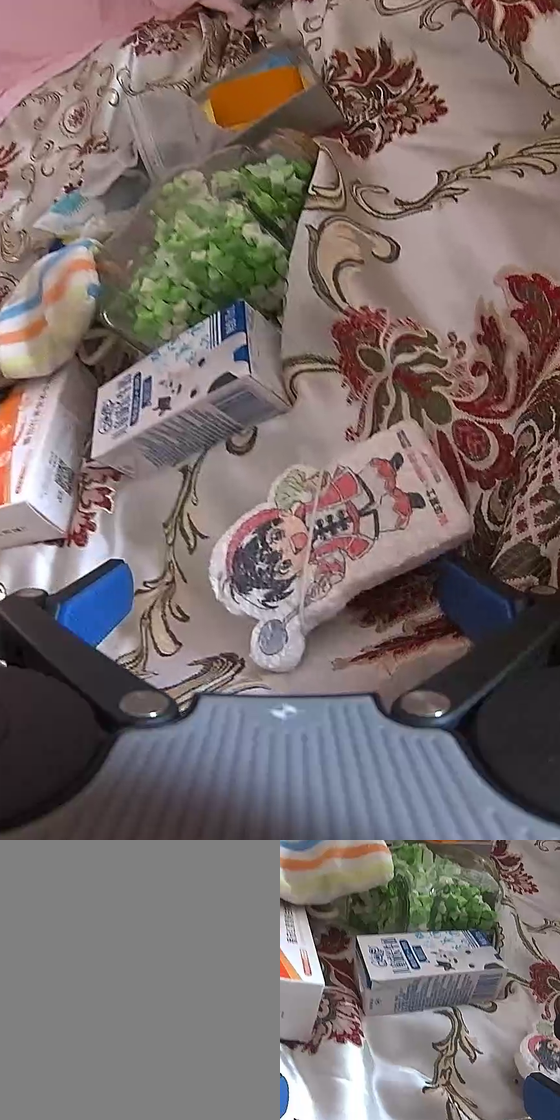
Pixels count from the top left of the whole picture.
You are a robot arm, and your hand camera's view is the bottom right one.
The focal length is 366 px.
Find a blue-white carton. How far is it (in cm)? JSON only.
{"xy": [430, 969], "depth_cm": 26.6}
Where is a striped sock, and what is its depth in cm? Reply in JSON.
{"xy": [318, 860], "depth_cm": 28.1}
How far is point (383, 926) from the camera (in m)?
0.302
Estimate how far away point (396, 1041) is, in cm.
24.4
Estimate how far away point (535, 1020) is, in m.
0.280
